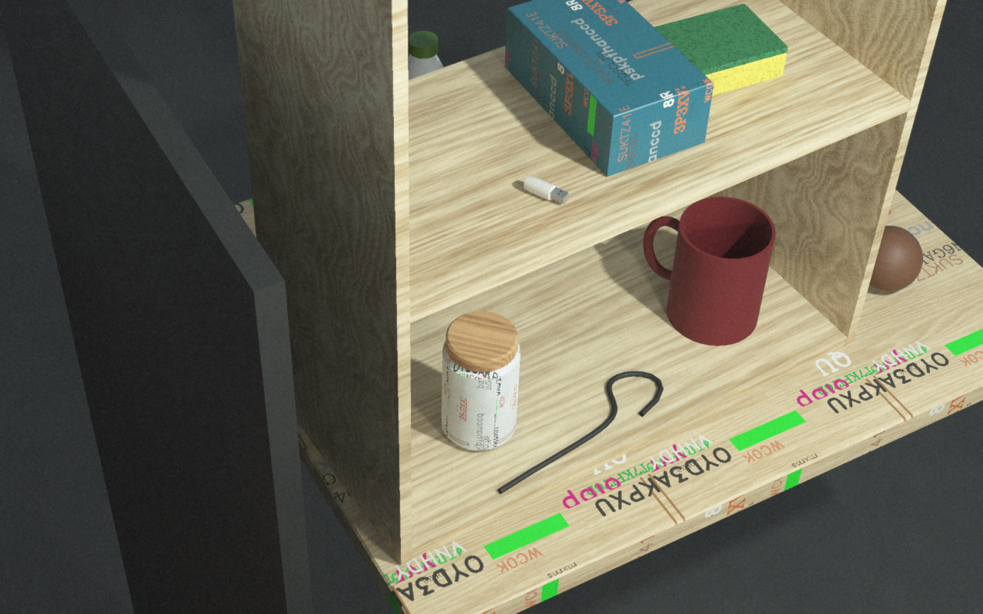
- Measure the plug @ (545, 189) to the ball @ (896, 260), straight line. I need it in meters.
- 0.49 m
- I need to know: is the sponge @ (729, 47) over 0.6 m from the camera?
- yes
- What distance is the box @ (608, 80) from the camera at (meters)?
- 1.27 m
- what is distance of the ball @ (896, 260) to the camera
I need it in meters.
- 1.58 m
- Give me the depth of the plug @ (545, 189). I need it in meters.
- 1.25 m
